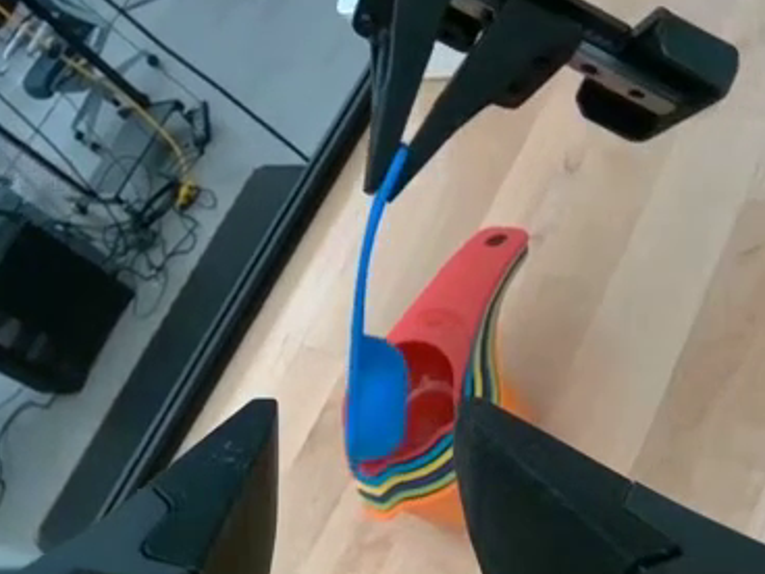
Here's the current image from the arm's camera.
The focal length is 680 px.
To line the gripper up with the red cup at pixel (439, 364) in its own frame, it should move 47 millimeters right and 66 millimeters down.
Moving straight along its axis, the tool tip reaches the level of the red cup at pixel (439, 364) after 179 millimeters.
